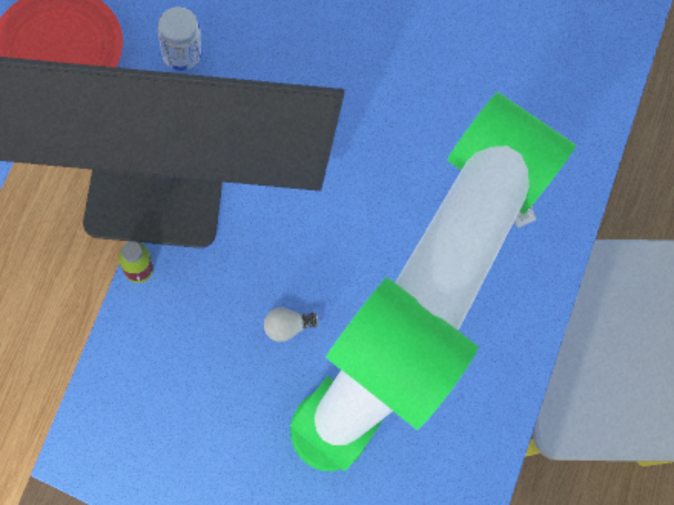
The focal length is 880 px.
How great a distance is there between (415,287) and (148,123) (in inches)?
21.79

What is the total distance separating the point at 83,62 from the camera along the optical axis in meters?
1.51

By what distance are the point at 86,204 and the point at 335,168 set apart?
1.386 feet

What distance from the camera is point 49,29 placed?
4.987 feet

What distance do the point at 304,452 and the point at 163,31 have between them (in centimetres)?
71.0

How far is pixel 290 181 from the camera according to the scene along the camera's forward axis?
1.35 meters

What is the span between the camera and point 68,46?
4.967 ft

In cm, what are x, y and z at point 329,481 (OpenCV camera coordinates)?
(-1.3, 34.1, 135.9)

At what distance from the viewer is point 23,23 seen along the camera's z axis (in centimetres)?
151.4

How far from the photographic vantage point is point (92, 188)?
56.63 inches

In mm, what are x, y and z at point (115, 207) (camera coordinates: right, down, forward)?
(-365, -73, 1433)

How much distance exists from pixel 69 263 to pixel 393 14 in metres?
0.73

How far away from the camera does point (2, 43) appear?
58.78 inches

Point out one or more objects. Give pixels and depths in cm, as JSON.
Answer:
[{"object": "jar", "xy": [180, 39], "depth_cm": 143.0}, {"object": "plate", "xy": [59, 29], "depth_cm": 152.2}, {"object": "monitor", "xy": [137, 134], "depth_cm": 120.8}, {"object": "bulb", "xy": [287, 323], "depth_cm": 136.7}]

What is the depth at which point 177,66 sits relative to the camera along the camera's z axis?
1.51 m
